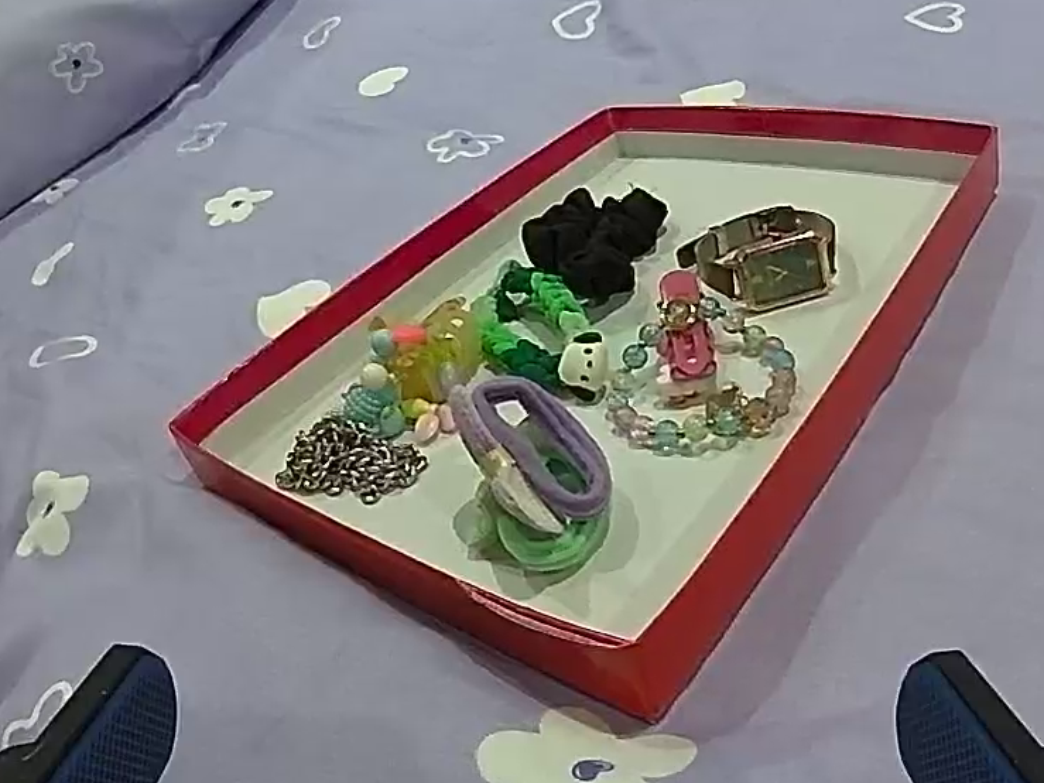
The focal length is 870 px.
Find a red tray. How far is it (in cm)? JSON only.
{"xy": [702, 636], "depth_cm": 18.7}
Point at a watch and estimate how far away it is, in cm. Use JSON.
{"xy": [766, 269], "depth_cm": 29.6}
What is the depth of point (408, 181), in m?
0.459
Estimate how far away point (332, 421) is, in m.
0.308
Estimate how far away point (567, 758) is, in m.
0.168
